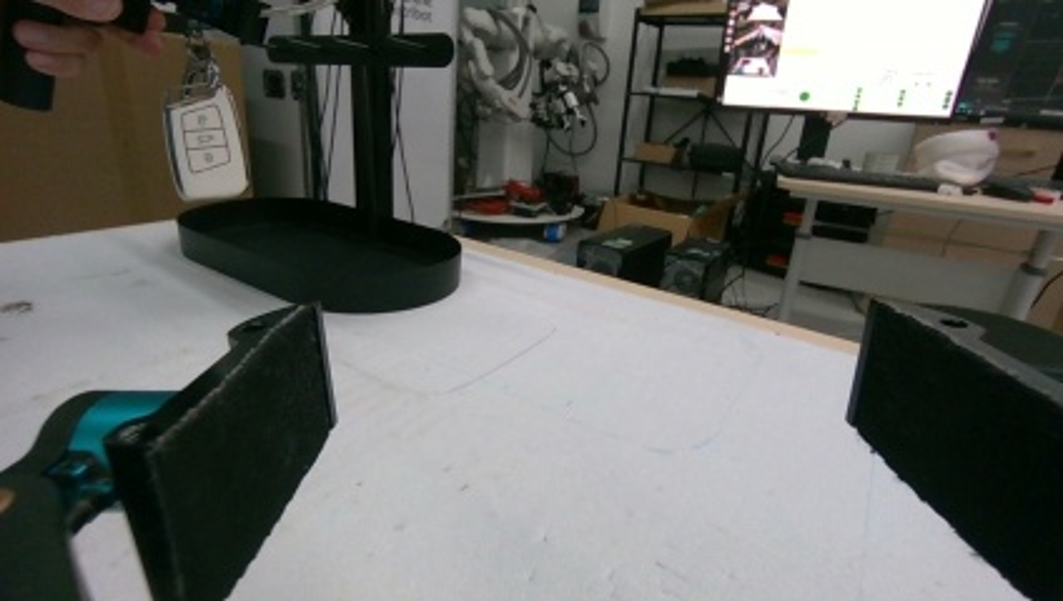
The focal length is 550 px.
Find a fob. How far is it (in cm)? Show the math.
Location: (209, 166)
Endpoints: (196, 91), (214, 200)
Size in the image = √((214 − 196)² + (200 − 91)²) = 110 px
Real size ≈ 6.1 cm
Depth = focal length × real size ÷ size in the image = 550 × 6.1 ÷ 110 = 30.5 cm
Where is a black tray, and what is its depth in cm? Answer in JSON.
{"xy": [329, 256], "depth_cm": 52.1}
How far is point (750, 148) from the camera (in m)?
3.084
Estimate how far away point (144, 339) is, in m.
0.344
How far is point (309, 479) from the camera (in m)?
0.233
